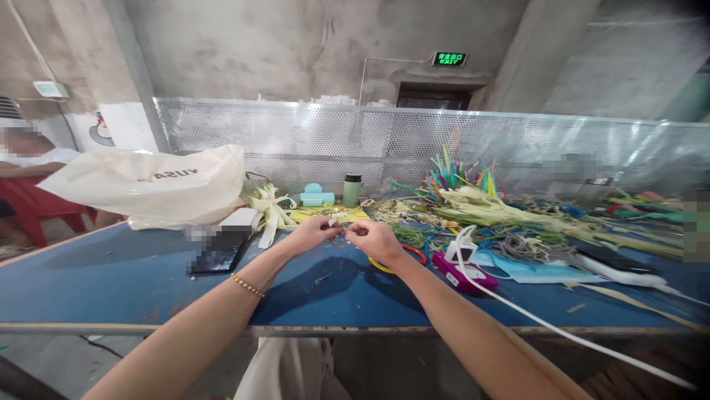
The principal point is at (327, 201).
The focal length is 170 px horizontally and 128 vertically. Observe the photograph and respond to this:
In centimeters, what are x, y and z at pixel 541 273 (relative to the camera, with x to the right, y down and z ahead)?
(43.6, 19.5, 35.2)

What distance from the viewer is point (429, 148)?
71.7cm

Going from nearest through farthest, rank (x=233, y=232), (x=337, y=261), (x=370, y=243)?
1. (x=370, y=243)
2. (x=337, y=261)
3. (x=233, y=232)

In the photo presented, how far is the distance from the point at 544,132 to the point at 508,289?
2.921ft

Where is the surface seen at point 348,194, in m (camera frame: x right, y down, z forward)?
(0.087, -0.037, 0.718)

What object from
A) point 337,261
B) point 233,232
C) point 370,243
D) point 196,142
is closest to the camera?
point 370,243

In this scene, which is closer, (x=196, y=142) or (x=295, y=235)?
(x=295, y=235)

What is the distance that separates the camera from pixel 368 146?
28.97 inches

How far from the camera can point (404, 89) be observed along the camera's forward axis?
205.4 cm

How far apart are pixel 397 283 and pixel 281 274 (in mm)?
214

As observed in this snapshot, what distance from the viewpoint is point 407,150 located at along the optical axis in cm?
73.5

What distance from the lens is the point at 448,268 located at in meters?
0.33

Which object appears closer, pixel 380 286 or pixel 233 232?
pixel 380 286

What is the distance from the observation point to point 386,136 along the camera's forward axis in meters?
0.72

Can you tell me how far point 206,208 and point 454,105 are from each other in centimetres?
316.9

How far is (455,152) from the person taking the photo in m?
0.71

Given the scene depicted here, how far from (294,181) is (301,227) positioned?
1.671 ft

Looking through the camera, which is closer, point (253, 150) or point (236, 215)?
point (236, 215)

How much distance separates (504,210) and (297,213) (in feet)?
2.26

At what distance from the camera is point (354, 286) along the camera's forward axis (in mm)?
301

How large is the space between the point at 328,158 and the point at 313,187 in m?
0.17

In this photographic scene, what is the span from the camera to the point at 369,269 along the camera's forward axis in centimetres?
34.6

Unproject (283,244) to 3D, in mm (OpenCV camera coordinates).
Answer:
(-71, 89, 271)
